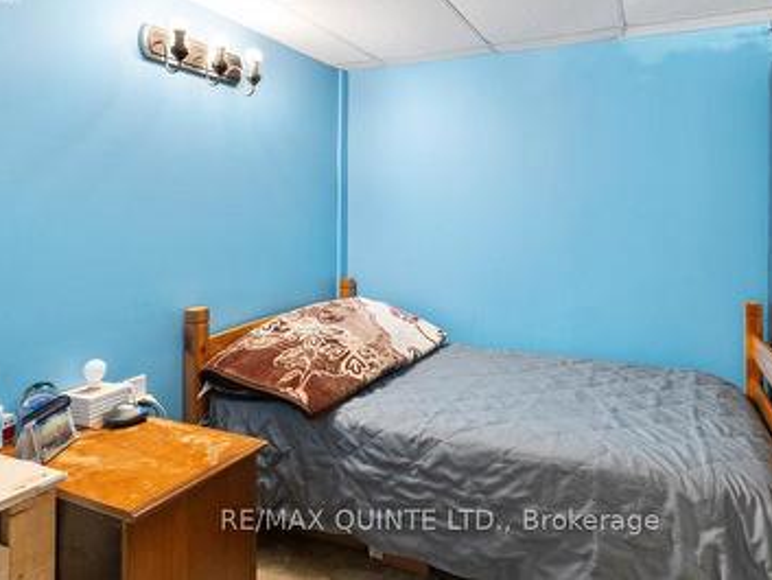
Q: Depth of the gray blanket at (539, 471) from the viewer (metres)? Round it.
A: 1.45 m
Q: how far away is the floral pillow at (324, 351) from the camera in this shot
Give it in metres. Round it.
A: 1.84 m
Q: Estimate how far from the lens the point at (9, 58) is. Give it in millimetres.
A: 1415 mm
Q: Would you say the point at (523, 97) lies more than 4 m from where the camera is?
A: no
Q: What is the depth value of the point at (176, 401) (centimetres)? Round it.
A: 184 cm
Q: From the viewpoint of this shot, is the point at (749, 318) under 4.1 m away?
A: yes
